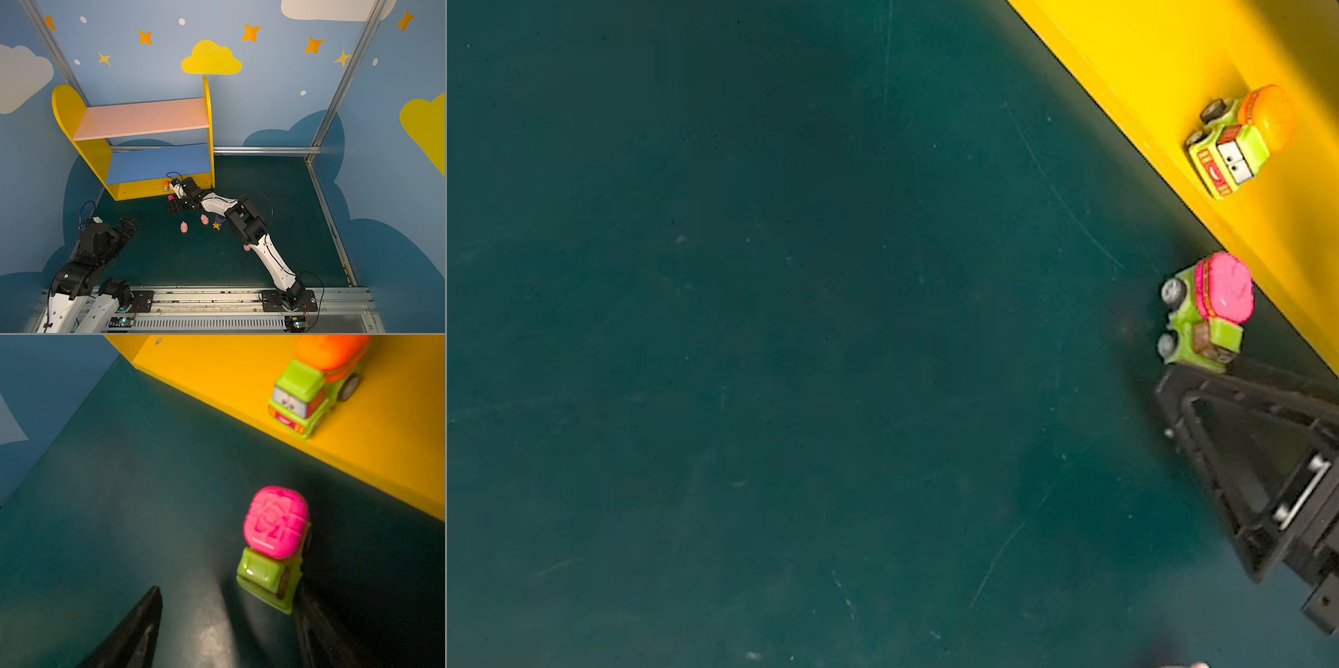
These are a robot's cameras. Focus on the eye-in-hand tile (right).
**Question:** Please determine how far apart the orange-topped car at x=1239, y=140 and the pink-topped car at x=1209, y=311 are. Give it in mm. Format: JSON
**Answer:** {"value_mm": 75}

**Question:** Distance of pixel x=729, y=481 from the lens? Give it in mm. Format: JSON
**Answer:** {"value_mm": 259}

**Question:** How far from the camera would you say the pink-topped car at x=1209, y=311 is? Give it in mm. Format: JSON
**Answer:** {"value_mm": 325}

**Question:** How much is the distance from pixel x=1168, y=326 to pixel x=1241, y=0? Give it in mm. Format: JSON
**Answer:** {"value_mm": 177}

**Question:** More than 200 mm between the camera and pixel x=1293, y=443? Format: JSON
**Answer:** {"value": true}

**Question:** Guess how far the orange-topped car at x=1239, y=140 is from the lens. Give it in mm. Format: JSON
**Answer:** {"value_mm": 337}

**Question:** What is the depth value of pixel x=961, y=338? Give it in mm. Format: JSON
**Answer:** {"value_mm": 302}

